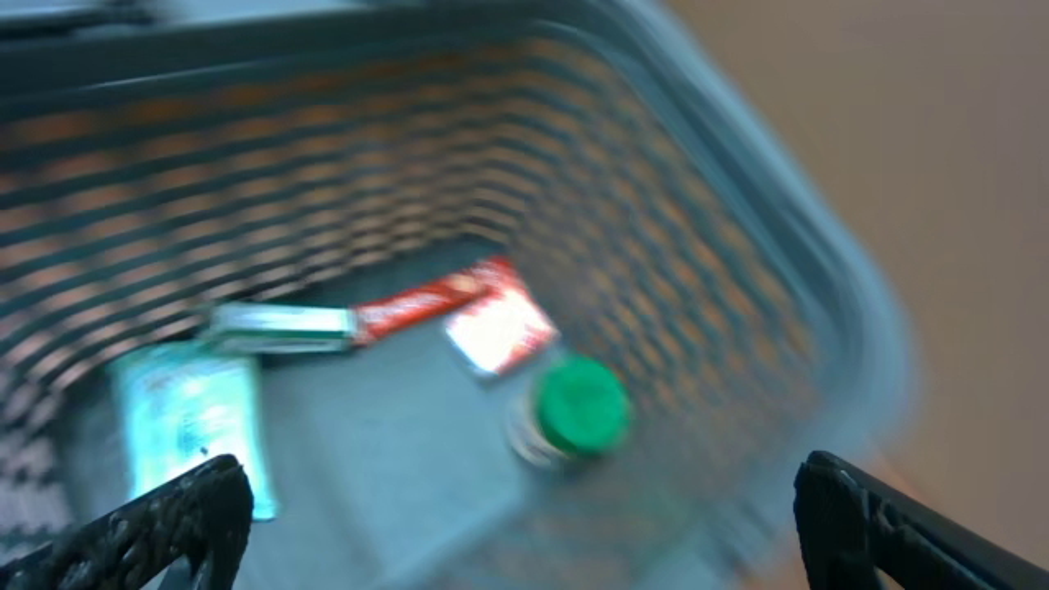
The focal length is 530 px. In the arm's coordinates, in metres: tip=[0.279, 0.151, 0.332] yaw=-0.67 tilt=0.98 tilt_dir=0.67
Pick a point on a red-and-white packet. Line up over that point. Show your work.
Red-and-white packet: at (500, 330)
Where the gripper would land: (373, 550)
Offset right in the picture ≈ 0.084 m
Offset up in the picture ≈ 0.175 m
Picture right, in the arm's axes = (cos(yaw), sin(yaw)) = (cos(-0.67), sin(-0.67)) = (0.784, -0.621)
Picture up, in the arm's axes = (-sin(yaw), cos(yaw)) = (0.621, 0.784)
Move = offset right × picture right + offset up × picture up = 0.084 × (0.784, -0.621) + 0.175 × (0.621, 0.784) = (0.175, 0.085) m
Goal = tip + move = (0.279, 0.151) + (0.175, 0.085) = (0.454, 0.236) m
Length of the move = √(0.175² + 0.085²) = 0.195 m
Lined up before moving (within 0.02 m)? 0.195 ≥ 0.02, so no
